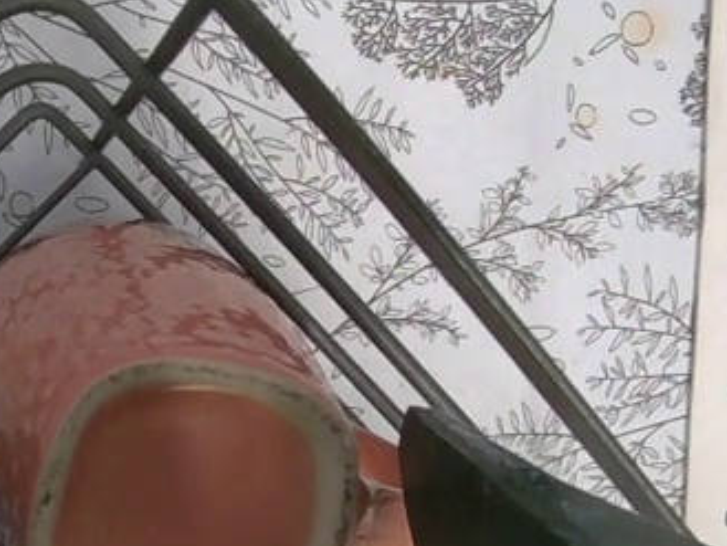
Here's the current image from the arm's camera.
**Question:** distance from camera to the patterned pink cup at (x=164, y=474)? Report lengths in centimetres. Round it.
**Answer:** 12 cm

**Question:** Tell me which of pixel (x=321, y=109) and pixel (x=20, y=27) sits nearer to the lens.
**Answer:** Pixel (x=321, y=109)

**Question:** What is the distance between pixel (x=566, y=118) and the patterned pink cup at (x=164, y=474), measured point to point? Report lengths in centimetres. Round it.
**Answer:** 18 cm

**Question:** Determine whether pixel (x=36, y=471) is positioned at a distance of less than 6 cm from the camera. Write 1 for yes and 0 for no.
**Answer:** 0

